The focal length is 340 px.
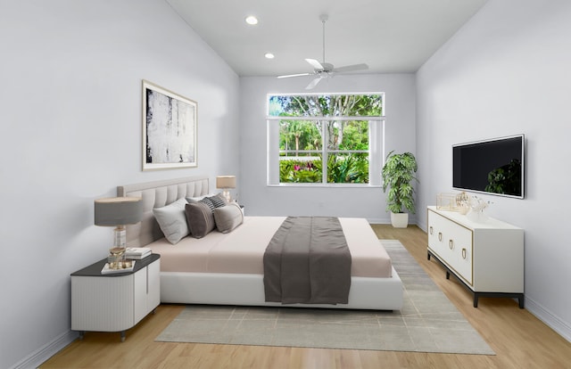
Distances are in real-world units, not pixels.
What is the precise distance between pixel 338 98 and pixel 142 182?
15.5 feet

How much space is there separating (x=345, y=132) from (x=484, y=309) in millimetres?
4618

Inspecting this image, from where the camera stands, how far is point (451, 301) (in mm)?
3027

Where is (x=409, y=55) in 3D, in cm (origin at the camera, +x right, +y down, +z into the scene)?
(206, -213, 555)

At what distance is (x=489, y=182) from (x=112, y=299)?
12.0ft

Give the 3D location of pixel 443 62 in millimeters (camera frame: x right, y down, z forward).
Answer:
(2386, -1835, 5066)

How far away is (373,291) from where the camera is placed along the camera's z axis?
272cm

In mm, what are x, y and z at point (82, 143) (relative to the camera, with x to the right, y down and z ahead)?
(-1478, -296, 2449)

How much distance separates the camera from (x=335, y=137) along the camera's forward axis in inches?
274

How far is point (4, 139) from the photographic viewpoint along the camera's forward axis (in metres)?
1.86

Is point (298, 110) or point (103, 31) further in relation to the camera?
point (298, 110)

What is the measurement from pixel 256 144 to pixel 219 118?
4.95 feet

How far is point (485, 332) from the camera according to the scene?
247 centimetres

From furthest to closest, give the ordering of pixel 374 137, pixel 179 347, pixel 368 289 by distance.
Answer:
pixel 374 137
pixel 368 289
pixel 179 347

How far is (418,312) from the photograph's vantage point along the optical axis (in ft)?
9.16

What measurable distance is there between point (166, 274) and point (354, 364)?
170 cm

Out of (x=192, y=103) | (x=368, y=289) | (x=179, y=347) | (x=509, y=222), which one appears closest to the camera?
(x=179, y=347)

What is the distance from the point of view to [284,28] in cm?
440

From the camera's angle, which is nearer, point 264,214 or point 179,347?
point 179,347

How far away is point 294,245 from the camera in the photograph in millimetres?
3000

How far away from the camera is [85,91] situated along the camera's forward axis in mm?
2465

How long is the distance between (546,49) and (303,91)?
4.49 m

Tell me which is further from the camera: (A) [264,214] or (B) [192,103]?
(A) [264,214]
